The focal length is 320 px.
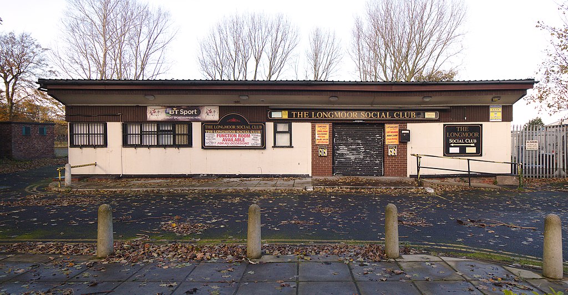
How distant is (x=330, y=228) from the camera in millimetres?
6598

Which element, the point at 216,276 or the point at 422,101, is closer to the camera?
the point at 216,276

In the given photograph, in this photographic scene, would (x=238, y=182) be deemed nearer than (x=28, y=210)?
No

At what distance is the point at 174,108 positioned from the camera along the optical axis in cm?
1445

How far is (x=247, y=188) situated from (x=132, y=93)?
6519 millimetres

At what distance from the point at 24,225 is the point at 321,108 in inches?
436

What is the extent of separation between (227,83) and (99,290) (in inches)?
406

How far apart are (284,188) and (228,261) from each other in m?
7.15

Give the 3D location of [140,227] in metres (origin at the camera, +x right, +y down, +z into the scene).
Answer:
(-3.13, 1.73, 6.86)

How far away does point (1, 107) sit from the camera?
31672 millimetres

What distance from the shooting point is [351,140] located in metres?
14.6

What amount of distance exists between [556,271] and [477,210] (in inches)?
181

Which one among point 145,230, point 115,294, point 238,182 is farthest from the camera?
point 238,182

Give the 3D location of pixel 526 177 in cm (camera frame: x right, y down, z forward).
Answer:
(1123, 140, 1460)

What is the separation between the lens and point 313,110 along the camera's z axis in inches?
567

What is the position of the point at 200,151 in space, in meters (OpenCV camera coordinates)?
(-3.83, 0.17, 14.48)

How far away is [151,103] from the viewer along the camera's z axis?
14289 mm

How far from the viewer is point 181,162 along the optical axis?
47.6ft

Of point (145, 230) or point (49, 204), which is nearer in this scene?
point (145, 230)

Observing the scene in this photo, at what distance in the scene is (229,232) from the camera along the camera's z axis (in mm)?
6371

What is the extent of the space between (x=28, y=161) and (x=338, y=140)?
25.1 metres

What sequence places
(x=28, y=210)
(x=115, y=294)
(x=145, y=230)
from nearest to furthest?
(x=115, y=294), (x=145, y=230), (x=28, y=210)

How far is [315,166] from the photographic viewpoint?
14.5 m
